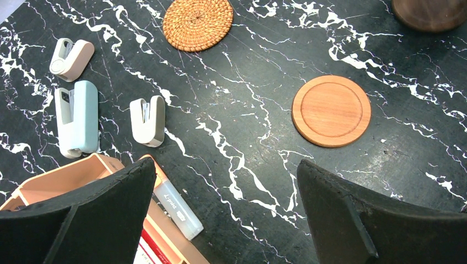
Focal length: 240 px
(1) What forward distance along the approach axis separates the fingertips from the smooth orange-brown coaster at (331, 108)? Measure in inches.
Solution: 4.8
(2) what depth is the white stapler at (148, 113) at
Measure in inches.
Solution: 11.9
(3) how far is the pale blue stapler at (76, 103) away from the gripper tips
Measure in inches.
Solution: 10.7
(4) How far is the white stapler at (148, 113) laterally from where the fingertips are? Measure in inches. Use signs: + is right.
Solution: -4.0
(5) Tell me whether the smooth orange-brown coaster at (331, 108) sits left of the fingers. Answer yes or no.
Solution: No
